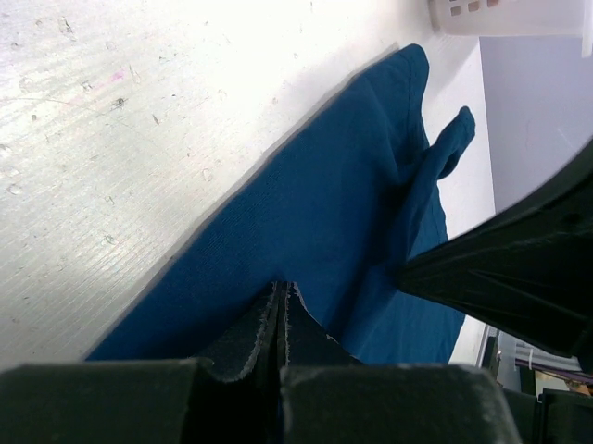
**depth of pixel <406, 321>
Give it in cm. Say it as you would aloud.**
Twenty-seven centimetres.

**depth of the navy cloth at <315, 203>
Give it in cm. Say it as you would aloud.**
Seventeen centimetres.

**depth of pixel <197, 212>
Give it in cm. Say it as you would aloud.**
Twelve centimetres.

